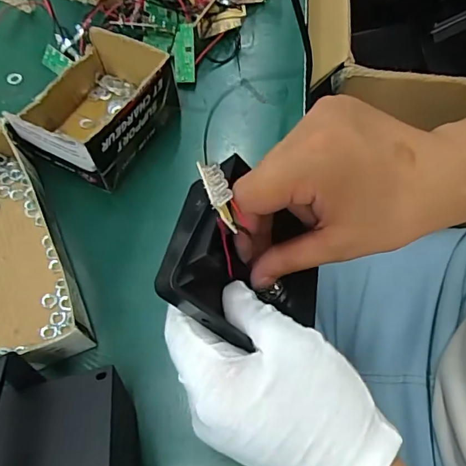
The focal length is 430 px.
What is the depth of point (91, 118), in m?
0.301
